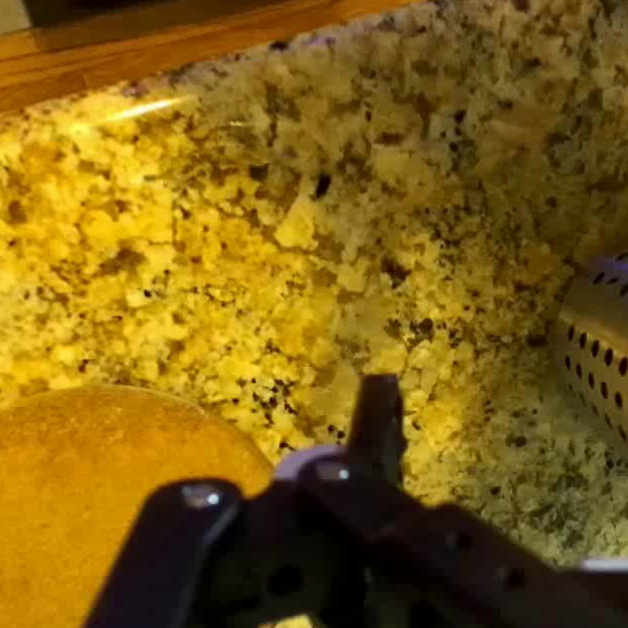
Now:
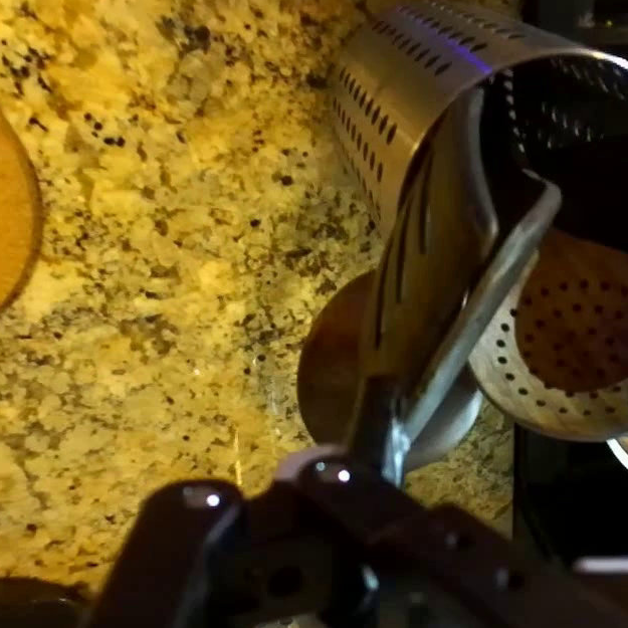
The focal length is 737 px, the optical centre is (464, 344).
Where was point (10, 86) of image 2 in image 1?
[261, 419]
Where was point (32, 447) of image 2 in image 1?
out of view
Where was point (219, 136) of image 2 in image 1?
[452, 415]
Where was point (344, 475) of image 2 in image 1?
on the gripper
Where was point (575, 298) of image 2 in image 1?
out of view
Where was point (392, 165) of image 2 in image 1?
out of view
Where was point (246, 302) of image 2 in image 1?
hidden
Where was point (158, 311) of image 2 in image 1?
hidden
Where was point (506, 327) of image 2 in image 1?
out of view
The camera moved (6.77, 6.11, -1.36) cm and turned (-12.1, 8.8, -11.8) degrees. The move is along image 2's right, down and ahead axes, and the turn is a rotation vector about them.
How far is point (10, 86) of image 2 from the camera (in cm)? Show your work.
Match in image 1: (261, 419)
Lens distortion: small
Without the rotation = (261, 419) rotated by (12.1, -8.8, 11.8) degrees = (136, 205)
Disparity in x = 136 - 10 = 126 px
Pixels from centre = 136 - 464 = -328 px
Depth = (focal length × move right - pixels from centre × move ahead) / disparity = (737 × 6.77 - (-328) × (-1.36)) / 126 = (4989.49 - 446.08) / 126 = 4543.41 / 126 = 36.1 cm
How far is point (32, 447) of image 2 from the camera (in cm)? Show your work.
Match in image 1: out of view, so can't triangulate
Depth ≈ 45.8 cm
